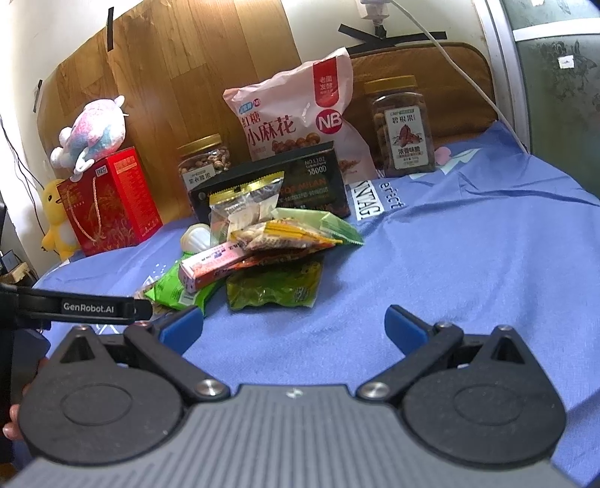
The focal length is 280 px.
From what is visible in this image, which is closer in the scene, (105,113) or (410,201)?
(410,201)

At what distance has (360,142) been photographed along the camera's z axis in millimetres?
452

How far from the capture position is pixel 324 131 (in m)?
0.43

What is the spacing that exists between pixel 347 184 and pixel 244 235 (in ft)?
0.88

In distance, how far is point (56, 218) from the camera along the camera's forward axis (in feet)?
1.73

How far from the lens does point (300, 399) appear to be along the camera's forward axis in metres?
0.05

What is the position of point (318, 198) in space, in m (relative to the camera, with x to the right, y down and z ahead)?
(0.033, -0.053, 0.347)

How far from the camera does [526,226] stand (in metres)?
0.20

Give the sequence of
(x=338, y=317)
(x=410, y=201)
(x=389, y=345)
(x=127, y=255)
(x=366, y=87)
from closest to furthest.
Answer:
(x=389, y=345)
(x=338, y=317)
(x=410, y=201)
(x=366, y=87)
(x=127, y=255)

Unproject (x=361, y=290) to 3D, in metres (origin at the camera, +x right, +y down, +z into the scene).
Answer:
(0.055, 0.039, 0.214)

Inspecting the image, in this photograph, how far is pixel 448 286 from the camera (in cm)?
18.6

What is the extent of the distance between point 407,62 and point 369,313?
0.48 meters

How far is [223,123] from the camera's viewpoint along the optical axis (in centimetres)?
53.1

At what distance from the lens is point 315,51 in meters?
0.45

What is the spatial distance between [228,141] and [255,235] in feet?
1.20

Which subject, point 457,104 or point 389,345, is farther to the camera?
point 457,104

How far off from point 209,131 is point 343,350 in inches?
20.52

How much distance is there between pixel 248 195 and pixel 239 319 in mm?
127

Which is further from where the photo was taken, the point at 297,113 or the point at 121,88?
the point at 121,88

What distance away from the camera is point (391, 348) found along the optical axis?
0.516ft

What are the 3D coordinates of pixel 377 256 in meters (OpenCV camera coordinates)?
(0.077, 0.014, 0.246)

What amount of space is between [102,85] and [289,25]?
0.47 meters

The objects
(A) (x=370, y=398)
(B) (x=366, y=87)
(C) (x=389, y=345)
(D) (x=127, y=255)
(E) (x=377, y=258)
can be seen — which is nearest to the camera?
(A) (x=370, y=398)
